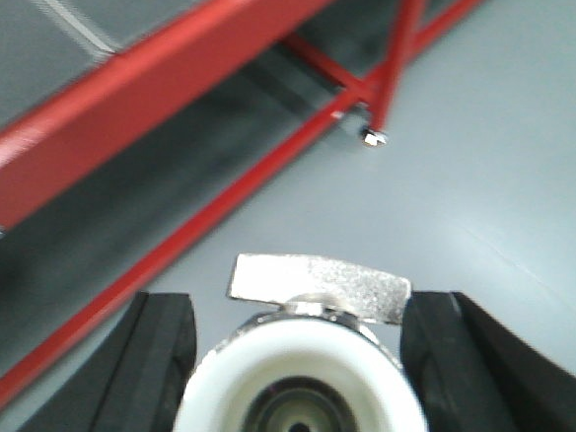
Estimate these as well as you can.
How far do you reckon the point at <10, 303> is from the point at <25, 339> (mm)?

92

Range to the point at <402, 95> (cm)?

147.1

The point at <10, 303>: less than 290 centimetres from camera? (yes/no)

yes

